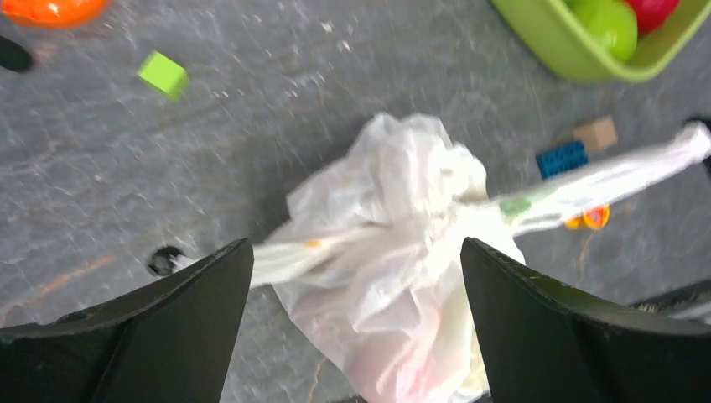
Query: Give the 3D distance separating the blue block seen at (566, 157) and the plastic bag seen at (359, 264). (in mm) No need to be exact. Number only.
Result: 307
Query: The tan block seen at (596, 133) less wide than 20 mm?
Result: no
